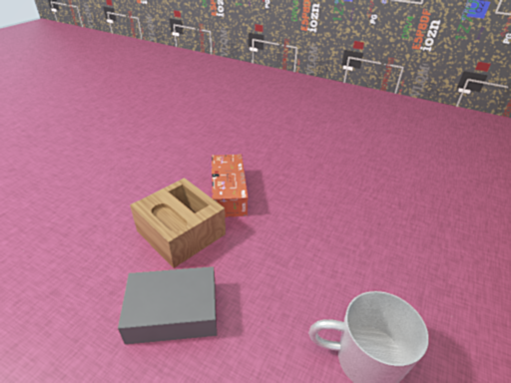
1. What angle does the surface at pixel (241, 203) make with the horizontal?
Around 90 degrees.
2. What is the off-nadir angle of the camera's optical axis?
Around 51 degrees.
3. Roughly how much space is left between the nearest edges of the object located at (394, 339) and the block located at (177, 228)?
Around 21.3 centimetres.
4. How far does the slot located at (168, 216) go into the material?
Around 0.9 centimetres.
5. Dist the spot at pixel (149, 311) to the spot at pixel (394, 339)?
Around 30.3 centimetres.
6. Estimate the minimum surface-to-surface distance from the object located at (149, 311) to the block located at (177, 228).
Around 3.3 centimetres.
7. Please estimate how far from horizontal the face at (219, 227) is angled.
Around 90 degrees.
